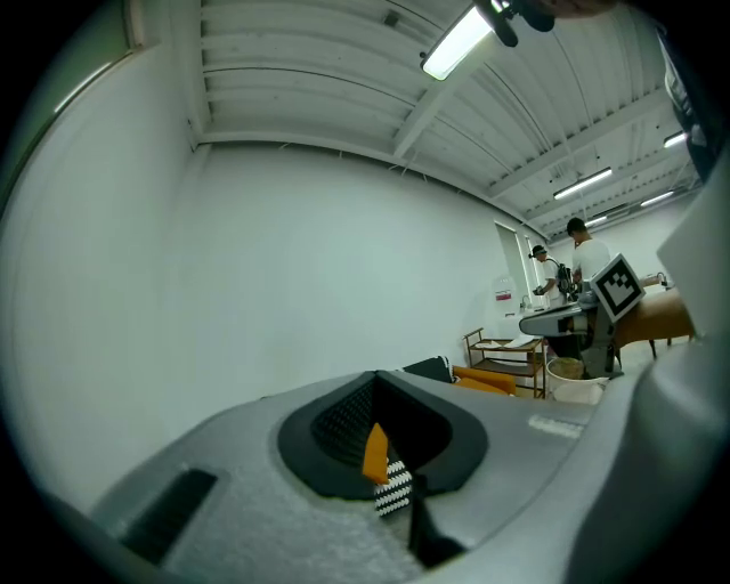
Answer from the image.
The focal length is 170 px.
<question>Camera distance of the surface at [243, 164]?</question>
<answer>I'd say 110.1 cm.</answer>
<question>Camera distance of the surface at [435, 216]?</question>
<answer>I'd say 184.0 cm.</answer>
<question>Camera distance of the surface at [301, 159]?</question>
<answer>I'd say 132.6 cm.</answer>
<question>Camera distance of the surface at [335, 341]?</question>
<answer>I'd say 116.5 cm.</answer>
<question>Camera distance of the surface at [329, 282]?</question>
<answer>I'd say 123.1 cm.</answer>
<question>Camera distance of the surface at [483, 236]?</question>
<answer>I'd say 221.0 cm.</answer>
